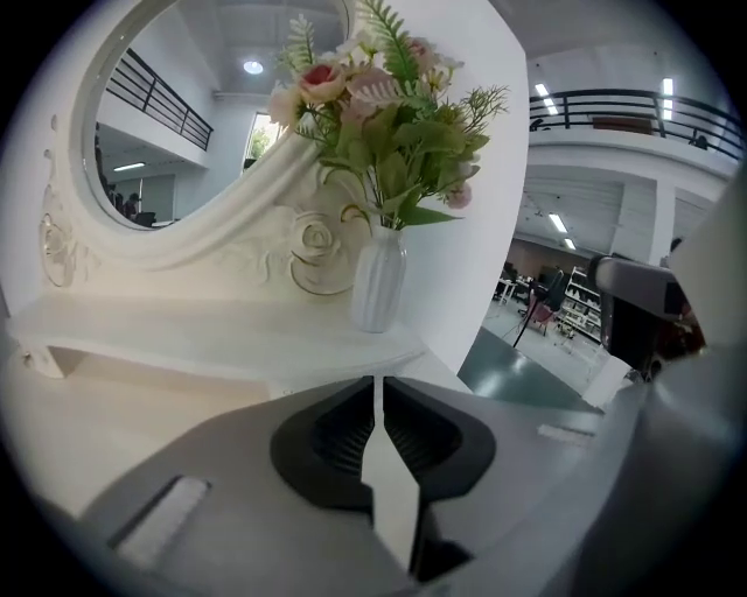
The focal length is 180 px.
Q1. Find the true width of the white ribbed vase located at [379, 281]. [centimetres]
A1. 5.5 centimetres

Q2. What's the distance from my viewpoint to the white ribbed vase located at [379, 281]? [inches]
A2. 7.5 inches

